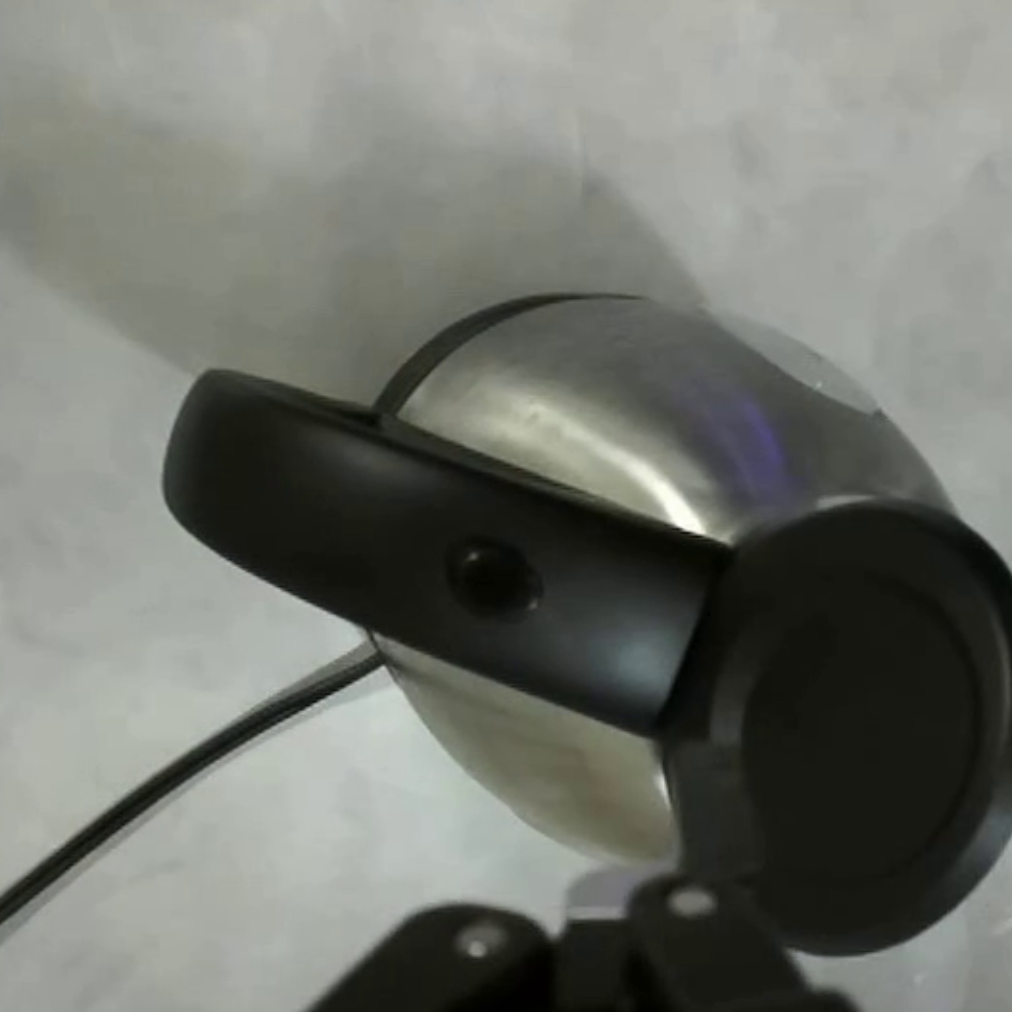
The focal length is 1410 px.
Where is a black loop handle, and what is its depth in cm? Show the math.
Location: (423, 540)
Edge pixels: (169, 445), (689, 643)
Span in pixels = √((689 − 169)² + (643 − 445)²) = 556 px
Real span ≈ 11.4 cm
Distance from the camera = focal length × real span / span in pixels = 1410 × 11.4 / 556 = 28.9 cm
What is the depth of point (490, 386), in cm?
36.9
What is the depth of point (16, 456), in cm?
44.5
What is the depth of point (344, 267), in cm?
45.9
